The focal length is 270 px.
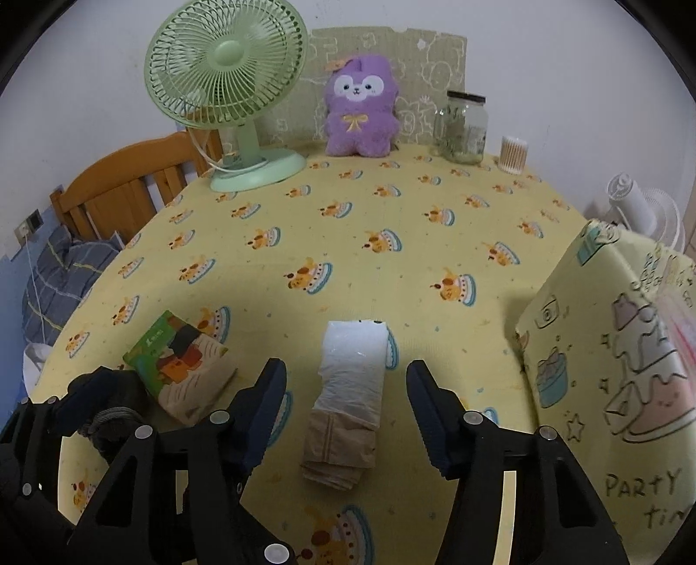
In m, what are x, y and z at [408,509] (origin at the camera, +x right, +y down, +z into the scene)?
(0.030, 0.100, 0.095)

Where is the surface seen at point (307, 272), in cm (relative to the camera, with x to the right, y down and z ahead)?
(-3.1, -2.1, 21.6)

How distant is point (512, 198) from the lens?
1.028 ft

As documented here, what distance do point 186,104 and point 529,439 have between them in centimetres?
40.9

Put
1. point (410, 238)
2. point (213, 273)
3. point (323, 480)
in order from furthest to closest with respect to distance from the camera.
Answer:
point (410, 238) > point (213, 273) > point (323, 480)

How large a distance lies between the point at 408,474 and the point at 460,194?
327 mm

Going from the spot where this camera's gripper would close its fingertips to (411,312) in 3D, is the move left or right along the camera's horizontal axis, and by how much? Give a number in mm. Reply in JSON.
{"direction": "right", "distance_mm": 44}

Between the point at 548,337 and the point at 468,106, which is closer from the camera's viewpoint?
the point at 548,337

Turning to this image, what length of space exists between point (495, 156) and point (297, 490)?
0.655 metres

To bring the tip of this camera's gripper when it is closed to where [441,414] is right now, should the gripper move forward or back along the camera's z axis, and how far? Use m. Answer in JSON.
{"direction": "back", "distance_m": 0.057}

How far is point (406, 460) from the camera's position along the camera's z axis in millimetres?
114

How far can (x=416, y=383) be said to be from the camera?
9.5 centimetres

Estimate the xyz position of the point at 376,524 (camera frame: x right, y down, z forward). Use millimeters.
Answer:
(14, 105, 91)

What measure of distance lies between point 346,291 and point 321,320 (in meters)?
0.031

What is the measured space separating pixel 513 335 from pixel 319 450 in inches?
5.76

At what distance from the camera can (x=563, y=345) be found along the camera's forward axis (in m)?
0.097

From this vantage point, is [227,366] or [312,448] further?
[227,366]

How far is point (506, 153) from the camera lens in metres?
0.386

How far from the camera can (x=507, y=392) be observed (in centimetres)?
13.2

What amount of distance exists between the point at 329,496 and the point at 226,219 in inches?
12.03

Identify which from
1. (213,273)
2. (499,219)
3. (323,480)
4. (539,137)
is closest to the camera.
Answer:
(323,480)

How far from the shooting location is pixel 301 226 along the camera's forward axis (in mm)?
267

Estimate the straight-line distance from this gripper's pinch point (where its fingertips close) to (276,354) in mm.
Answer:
56

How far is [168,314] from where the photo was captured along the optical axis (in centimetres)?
15.9

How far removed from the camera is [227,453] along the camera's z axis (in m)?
0.064

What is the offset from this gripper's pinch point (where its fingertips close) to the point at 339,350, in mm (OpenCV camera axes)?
(-5, -8, 12)

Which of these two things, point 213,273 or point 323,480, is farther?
point 213,273
